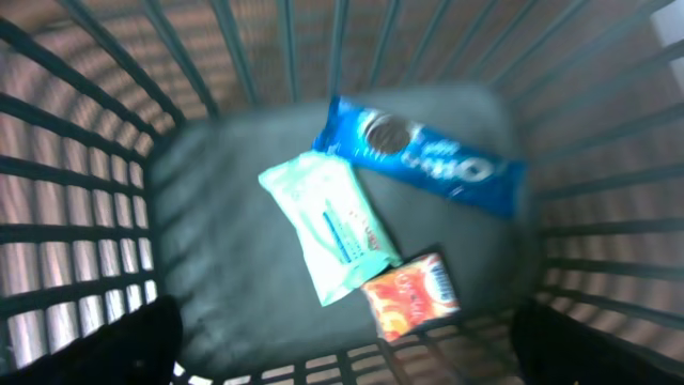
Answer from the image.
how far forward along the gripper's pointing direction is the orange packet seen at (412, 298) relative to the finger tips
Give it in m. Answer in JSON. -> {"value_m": 0.157}
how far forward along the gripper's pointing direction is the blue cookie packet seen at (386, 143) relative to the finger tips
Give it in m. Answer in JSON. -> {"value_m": 0.239}
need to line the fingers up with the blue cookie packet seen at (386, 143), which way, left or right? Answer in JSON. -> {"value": "right"}
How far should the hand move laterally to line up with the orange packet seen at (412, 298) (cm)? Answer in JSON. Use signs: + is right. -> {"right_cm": 5.8}
